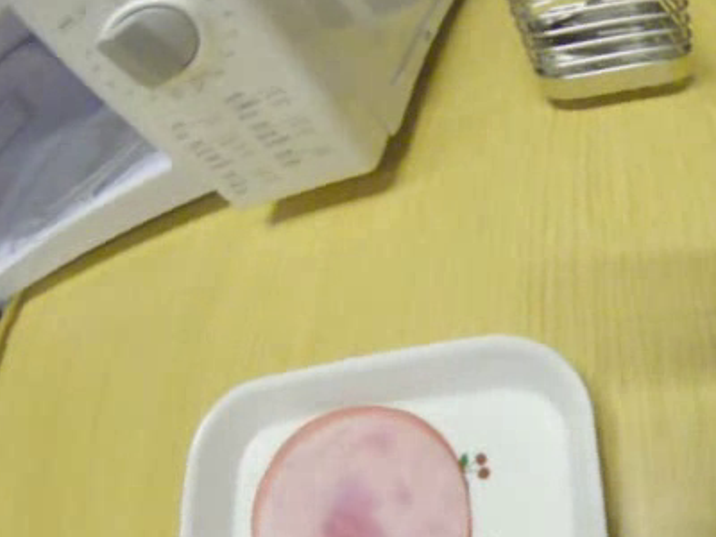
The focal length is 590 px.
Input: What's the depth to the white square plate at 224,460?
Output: ~204mm.
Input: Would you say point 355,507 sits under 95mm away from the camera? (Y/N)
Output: N.
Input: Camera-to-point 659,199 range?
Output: ~192mm.
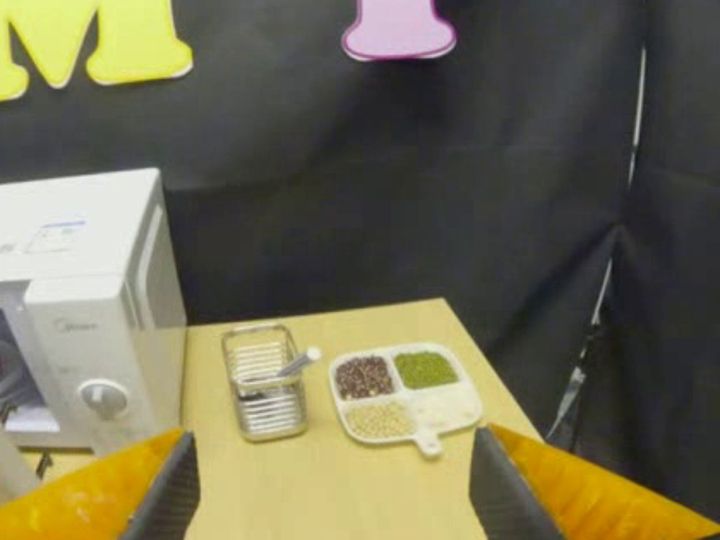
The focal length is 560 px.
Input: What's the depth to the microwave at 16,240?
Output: ~452mm.
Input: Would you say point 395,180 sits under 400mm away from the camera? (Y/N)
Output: N.
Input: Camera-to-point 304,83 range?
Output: ~748mm.
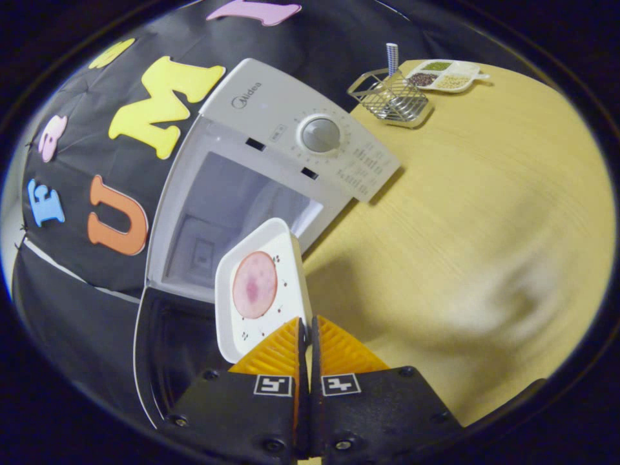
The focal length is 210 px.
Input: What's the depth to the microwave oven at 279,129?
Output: ~180mm.
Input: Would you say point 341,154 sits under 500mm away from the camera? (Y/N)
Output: Y.
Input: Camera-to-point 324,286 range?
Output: ~307mm.
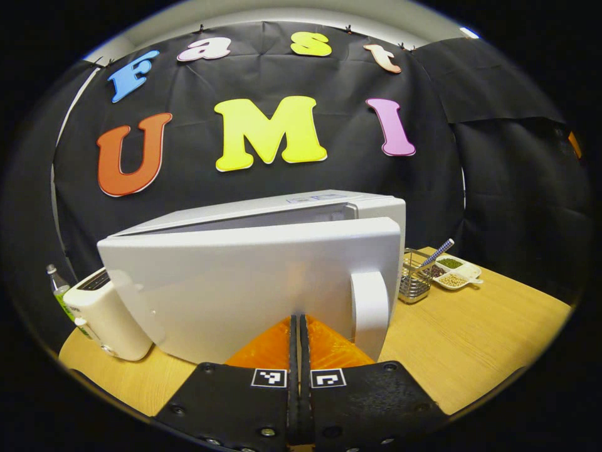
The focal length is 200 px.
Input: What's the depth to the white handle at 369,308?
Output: ~113mm.
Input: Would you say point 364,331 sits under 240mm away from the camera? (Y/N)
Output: Y.
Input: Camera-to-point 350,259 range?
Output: ~128mm.
